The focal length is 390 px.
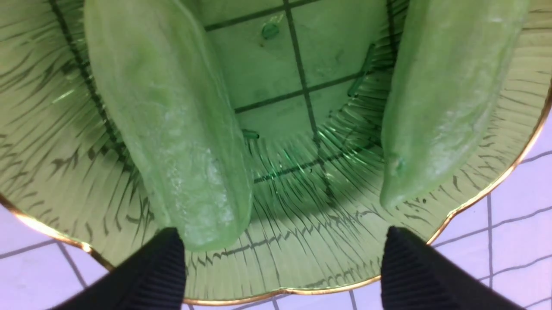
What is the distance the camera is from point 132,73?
13.6 centimetres

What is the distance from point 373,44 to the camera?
19.1cm

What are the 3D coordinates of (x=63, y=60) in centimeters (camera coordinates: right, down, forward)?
(-9.0, -4.2, 16.4)

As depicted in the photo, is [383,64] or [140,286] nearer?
[140,286]

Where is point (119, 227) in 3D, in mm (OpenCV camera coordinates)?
(-71, 31, 176)

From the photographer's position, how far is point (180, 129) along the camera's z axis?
0.14m

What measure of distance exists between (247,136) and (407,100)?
0.257 feet

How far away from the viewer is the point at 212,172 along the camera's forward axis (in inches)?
5.97

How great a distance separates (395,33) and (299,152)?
0.07 meters

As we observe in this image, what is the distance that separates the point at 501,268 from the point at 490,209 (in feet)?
0.17

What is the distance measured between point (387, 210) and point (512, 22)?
0.10m

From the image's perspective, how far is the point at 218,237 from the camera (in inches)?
6.48

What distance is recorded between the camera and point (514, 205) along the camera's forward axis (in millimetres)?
247

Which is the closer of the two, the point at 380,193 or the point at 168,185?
the point at 168,185

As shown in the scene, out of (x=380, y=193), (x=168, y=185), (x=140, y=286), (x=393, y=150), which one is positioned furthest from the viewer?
(x=380, y=193)

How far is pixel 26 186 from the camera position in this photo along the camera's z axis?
15.1 cm

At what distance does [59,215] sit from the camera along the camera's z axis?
15.8cm

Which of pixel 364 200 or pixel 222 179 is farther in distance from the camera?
pixel 364 200

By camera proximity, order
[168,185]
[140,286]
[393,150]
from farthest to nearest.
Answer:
[393,150]
[168,185]
[140,286]

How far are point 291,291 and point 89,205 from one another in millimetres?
103

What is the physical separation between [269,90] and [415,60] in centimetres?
6.8

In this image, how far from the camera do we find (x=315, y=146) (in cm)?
20.6

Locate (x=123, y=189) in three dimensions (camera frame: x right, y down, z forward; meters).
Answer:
(-0.073, 0.014, 0.184)
